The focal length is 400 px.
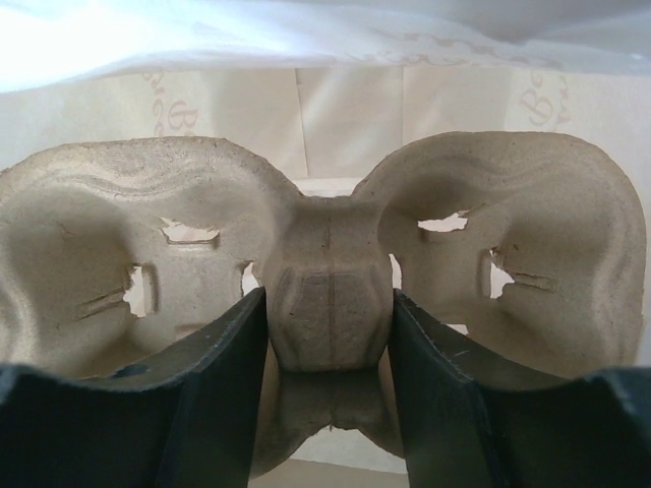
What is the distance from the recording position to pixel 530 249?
13.4 cm

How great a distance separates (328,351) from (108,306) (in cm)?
8.8

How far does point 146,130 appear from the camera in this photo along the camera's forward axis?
297 mm

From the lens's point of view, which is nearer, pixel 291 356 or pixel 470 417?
pixel 470 417

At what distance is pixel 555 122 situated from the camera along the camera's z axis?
265mm

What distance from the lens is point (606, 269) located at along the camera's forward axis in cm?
11.6

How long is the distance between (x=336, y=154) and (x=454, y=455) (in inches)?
9.72

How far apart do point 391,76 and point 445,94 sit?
3.8cm

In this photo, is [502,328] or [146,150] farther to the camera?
[502,328]

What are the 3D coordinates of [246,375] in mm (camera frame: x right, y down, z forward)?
(-22, 34, 105)

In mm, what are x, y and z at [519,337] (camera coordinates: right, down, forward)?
(68, 32, 141)

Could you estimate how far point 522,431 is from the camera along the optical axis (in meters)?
0.050

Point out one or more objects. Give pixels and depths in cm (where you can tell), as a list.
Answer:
- bag [305,31]
- grey pulp cup carrier [332,305]: 10.8 cm

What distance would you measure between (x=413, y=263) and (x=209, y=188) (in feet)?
0.248

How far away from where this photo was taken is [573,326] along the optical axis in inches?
4.94

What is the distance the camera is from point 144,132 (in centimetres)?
29.8

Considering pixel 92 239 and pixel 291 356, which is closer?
pixel 291 356

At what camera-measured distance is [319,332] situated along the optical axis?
0.110 meters
